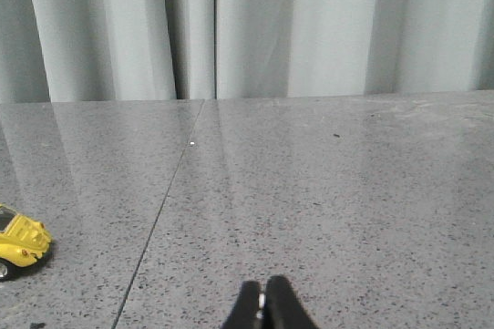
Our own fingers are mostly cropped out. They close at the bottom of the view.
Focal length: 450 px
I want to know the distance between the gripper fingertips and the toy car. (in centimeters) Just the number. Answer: 21.8
